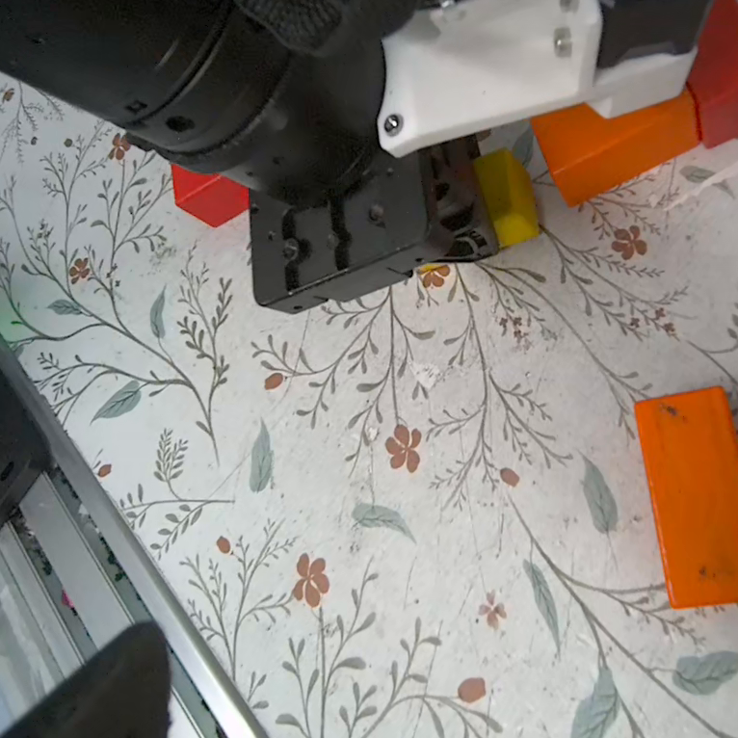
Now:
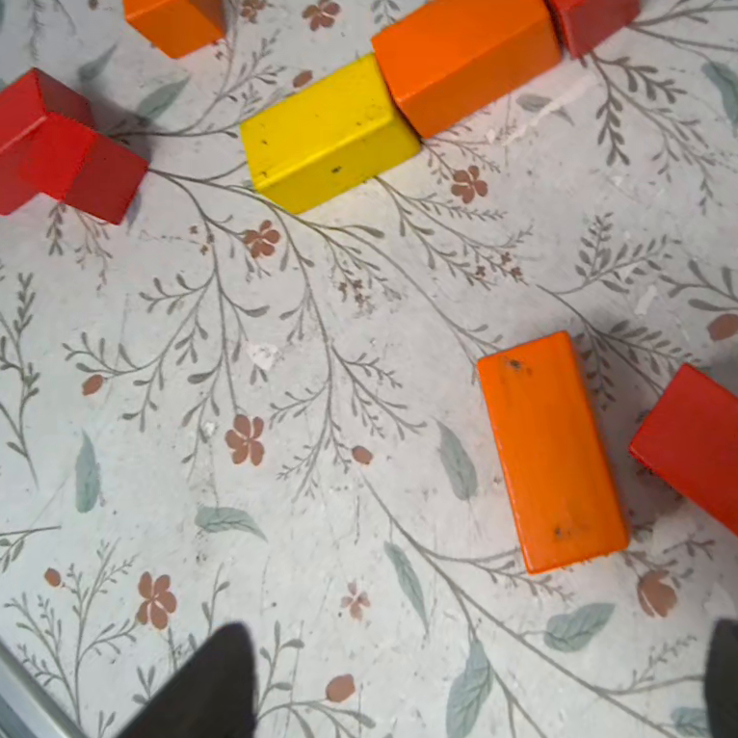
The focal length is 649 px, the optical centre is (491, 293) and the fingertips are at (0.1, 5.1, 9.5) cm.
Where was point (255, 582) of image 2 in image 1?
[401, 578]
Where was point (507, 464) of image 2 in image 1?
[656, 503]
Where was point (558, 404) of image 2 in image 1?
[710, 454]
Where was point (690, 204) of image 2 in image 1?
out of view
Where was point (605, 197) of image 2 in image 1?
out of view
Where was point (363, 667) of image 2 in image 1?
[495, 673]
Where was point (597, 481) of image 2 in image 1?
out of view
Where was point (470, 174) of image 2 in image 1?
[631, 233]
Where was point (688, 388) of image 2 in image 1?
out of view
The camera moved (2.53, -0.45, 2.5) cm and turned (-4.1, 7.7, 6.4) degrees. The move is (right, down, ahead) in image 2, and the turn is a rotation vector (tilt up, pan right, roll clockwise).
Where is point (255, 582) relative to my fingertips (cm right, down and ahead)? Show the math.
Same point in image 1: (401, 578)
Lens distortion: small
Without the rotation = (401, 578) rotated by (4.1, -7.7, -6.4) degrees = (344, 543)
Parallax in x = 344 − 255 = 89 px
Pixels from centre = 344 − 491 = -147 px
Depth = (focal length × move right − pixels from centre × move ahead) / parallax = (649 × 2.53 − (-147) × 2.5) / 89 = (1641.97 − (-367.5)) / 89 = 2009.47 / 89 = 22.6 cm
Right of the camera ≈ -8.2 cm
Down from the camera ≈ 9.4 cm
Offset = (right, down, depth) − fingertips = (-8.2, 9.4, 22.6) − (0.1, 5.1, 9.5) = (-8.3, 4.3, 13.1) cm
Is that point where the fingertips would close? no
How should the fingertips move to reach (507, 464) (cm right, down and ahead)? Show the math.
Same point in image 1: (656, 503)
Lens distortion: small
Without the rotation = (656, 503) rotated by (4.1, -7.7, -6.4) degrees = (582, 434)
Parallax in x = 582 − 507 = 75 px
Pixels from centre = 582 − 491 = 91 px
Depth = (focal length × move right − pixels from centre × move ahead) / parallax = (649 × 2.53 − 91 × 2.5) / 75 = (1641.97 − 227.5) / 75 = 1414.47 / 75 = 18.9 cm
Right of the camera ≈ 0.5 cm
Down from the camera ≈ 4.6 cm
Offset = (right, down, depth) − fingertips = (0.5, 4.6, 18.9) − (0.1, 5.1, 9.5) = (0.4, -0.5, 9.4) cm
Is that point where the fingertips would close? no
